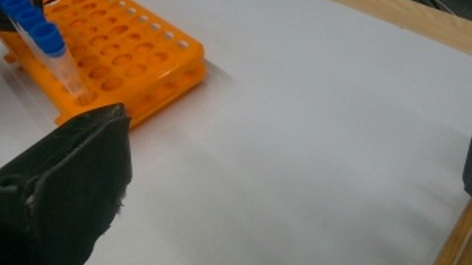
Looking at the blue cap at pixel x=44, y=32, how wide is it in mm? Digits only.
15
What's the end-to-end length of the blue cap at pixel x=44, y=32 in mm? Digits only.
23
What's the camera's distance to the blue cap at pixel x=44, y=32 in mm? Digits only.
219
